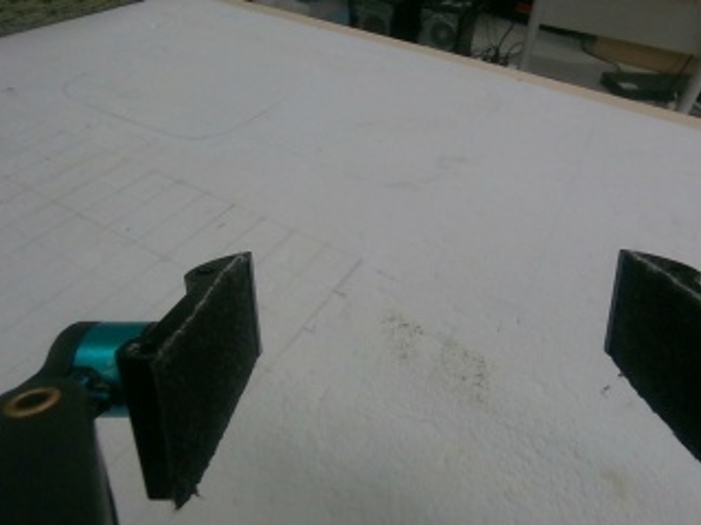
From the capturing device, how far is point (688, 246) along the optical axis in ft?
0.788

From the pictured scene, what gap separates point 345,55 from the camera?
41.2 cm

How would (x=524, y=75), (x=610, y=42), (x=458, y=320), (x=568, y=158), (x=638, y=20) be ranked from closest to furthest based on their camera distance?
(x=458, y=320) → (x=568, y=158) → (x=524, y=75) → (x=638, y=20) → (x=610, y=42)

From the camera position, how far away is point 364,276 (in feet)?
0.718

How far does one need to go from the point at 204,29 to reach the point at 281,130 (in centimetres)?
20.7

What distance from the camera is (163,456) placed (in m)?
0.067

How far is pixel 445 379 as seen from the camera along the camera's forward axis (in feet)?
0.590

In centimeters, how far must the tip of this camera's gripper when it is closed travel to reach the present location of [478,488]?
8.0

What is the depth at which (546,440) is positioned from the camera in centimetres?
16.2

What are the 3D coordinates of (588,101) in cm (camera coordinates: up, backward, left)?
(12.8, -36.5, -18.9)

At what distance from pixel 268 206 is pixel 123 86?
0.185 m

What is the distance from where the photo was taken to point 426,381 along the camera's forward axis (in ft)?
0.588

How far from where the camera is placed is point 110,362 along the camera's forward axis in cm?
7.3

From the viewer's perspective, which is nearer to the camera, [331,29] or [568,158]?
[568,158]

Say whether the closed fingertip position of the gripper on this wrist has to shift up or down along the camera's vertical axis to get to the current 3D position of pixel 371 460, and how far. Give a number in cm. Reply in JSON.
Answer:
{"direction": "down", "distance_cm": 5.7}

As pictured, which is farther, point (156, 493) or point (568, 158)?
point (568, 158)

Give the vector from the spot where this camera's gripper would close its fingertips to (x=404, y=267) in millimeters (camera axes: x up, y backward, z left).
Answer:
(6, -112, -9)

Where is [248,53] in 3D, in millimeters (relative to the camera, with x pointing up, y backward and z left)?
(178, -409, 86)

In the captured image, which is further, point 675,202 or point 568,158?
point 568,158

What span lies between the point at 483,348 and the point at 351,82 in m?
0.262

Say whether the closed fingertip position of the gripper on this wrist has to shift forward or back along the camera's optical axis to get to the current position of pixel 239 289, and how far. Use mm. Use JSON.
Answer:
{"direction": "back", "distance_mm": 17}

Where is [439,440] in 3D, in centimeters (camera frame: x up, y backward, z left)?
(-6.2, -16.2, -3.1)

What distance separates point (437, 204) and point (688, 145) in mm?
207

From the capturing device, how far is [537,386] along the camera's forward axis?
0.178 m

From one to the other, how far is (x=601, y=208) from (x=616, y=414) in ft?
0.440

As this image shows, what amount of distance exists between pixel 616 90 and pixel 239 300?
7.441 feet

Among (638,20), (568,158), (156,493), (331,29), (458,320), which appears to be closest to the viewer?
(156,493)
